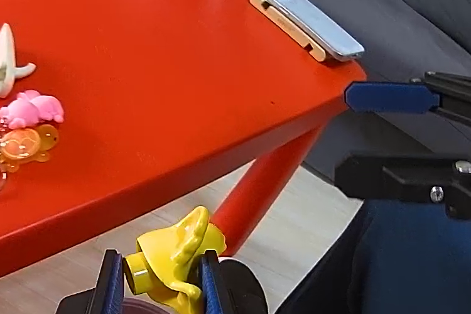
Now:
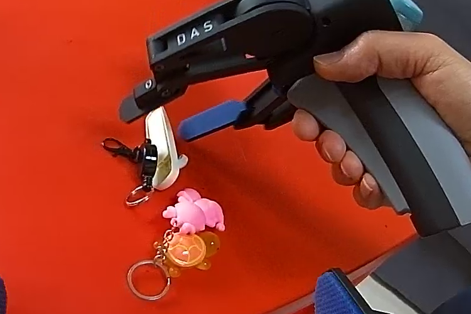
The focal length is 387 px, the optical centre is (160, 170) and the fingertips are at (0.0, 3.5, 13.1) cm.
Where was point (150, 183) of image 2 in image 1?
out of view
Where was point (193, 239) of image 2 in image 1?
[25, 133]
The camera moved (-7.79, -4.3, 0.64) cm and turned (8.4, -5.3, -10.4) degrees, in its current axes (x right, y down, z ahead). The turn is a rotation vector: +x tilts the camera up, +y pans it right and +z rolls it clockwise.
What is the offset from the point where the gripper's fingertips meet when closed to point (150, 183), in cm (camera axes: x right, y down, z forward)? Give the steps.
In image 1: out of view, so can't triangulate
Depth by eye ≈ 25.5 cm
Right of the camera = (x - centre x) × depth / focal length = (150 - 160) × 25.5 / 387 = -0.7 cm
Down from the camera = (y - centre y) × depth / focal length = (183 - 170) × 25.5 / 387 = 0.9 cm
Offset = (right, down, depth) - fingertips = (-0.7, 0.9, 25.5) - (0.0, 3.5, 13.1) = (-0.7, -2.6, 12.4) cm
Between the fingers? no
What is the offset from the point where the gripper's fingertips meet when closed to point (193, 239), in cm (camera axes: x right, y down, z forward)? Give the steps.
In image 1: (25, 133)
Lens distortion: small
Corrected for the turn = (25, 133) rotated by (-8.4, 5.3, 10.4) degrees = (68, 170)
Disparity in x = 68 - 193 = -125 px
Pixels from centre = 68 - 160 = -92 px
Depth = (focal length × move right - pixels from centre × move ahead) / disparity = (387 × (-7.79) - (-92) × 0.64) / (-125) = (-3014.73 - (-58.88)) / (-125) = -2955.85 / (-125) = 23.6 cm
Right of the camera = (x - centre x) × depth / focal length = (193 - 160) × 23.6 / 387 = 2.0 cm
Down from the camera = (y - centre y) × depth / focal length = (239 - 170) × 23.6 / 387 = 4.2 cm
Offset = (right, down, depth) - fingertips = (2.0, 4.2, 23.6) - (0.0, 3.5, 13.1) = (2.0, 0.7, 10.5) cm
Between the fingers? no
